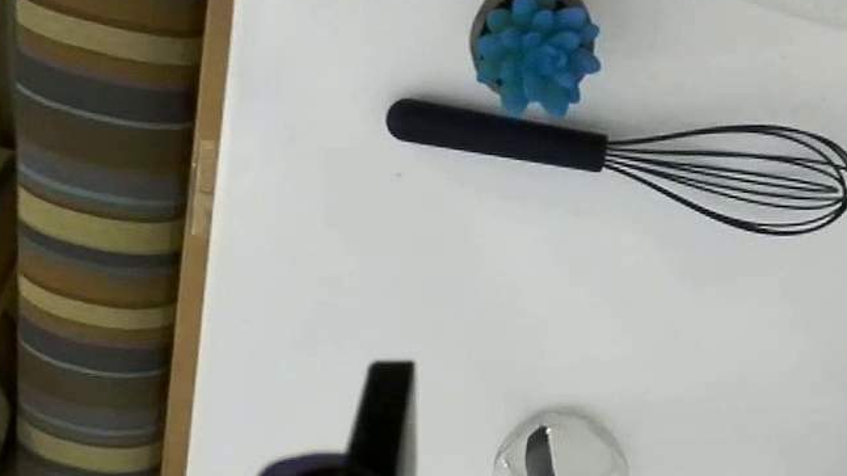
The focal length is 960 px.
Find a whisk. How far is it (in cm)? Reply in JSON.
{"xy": [765, 177], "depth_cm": 56.5}
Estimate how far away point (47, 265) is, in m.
0.68
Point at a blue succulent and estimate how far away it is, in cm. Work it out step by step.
Location: (538, 36)
Edge pixels: (502, 103), (566, 7)
Apparent size = √((566 - 502)² + (103 - 7)²) = 115 px
Actual size ≈ 5.4 cm
Depth = focal length · actual size / apparent size = 960 · 5.4 / 115 = 45.1 cm
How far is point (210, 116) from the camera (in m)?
0.59
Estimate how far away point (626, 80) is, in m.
0.54
